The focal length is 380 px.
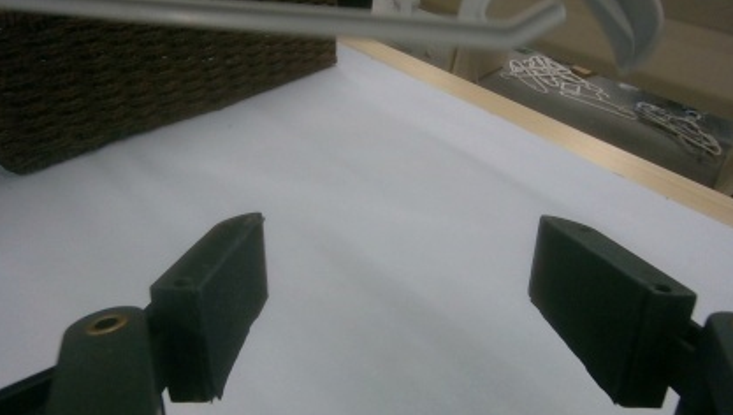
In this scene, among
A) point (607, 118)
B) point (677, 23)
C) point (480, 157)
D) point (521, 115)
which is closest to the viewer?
point (480, 157)

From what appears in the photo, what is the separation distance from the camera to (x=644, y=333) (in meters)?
0.070

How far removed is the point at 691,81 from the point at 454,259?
1.402 meters

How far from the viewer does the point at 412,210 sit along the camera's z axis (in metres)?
0.328

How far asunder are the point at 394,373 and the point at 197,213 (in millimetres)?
195

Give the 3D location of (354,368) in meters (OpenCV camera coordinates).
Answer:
(-0.007, 0.096, 0.227)

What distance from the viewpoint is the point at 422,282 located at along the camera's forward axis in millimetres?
276

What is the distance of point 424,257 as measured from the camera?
29.2 centimetres

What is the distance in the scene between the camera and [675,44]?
1.200m

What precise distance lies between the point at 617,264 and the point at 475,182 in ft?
0.959

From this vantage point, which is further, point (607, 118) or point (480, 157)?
point (607, 118)

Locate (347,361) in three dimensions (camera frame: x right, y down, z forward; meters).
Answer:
(-0.012, 0.093, 0.230)

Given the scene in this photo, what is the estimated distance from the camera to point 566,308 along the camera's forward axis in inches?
3.52

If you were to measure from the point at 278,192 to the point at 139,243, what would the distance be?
4.40 inches

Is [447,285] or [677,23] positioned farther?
[677,23]

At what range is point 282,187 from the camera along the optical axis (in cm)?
33.5

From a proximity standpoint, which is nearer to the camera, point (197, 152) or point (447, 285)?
point (447, 285)

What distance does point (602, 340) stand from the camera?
79 mm

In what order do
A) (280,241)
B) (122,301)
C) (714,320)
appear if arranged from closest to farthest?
1. (714,320)
2. (122,301)
3. (280,241)

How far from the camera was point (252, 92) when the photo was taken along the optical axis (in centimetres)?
43.8

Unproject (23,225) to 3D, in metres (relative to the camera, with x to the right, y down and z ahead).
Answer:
(-0.256, 0.014, 0.281)

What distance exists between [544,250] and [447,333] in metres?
0.165

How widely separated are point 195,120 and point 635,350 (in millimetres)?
416
